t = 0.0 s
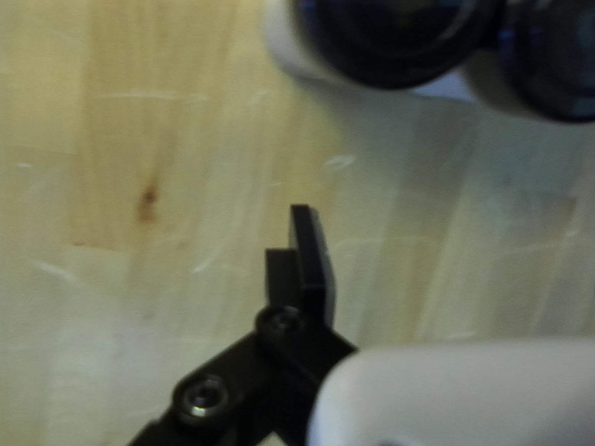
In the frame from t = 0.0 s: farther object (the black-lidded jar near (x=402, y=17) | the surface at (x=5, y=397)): surface at (x=5, y=397)
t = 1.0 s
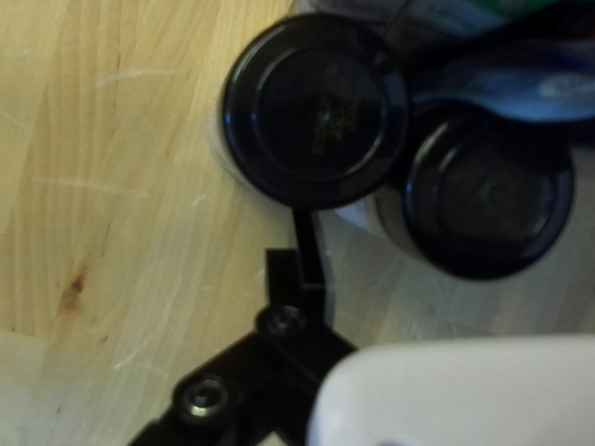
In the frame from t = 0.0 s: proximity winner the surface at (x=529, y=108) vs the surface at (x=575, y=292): surface at (x=529, y=108)
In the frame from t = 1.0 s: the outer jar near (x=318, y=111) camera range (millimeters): 120
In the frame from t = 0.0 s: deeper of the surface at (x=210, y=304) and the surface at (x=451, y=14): surface at (x=210, y=304)
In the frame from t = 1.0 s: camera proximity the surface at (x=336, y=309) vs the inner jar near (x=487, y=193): inner jar near (x=487, y=193)
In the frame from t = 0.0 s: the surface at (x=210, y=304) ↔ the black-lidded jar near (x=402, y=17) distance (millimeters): 167
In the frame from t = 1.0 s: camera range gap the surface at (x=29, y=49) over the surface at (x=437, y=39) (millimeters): 40
